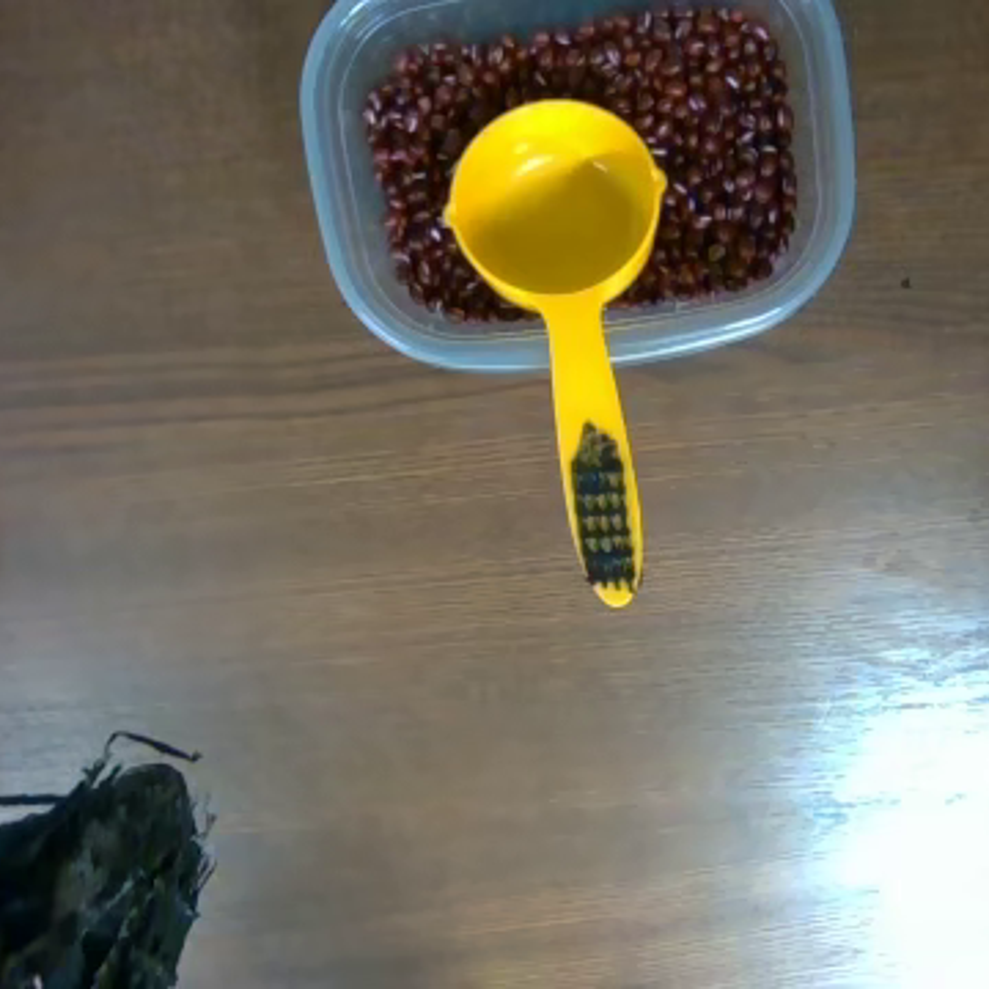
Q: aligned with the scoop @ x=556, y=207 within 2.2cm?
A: no
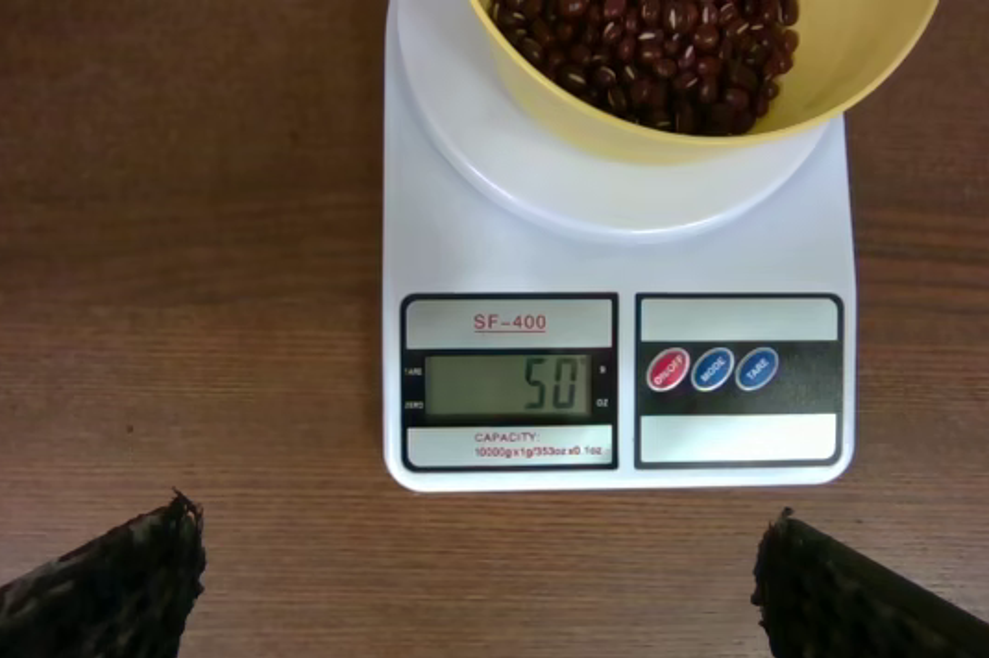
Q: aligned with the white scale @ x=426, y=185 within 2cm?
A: no
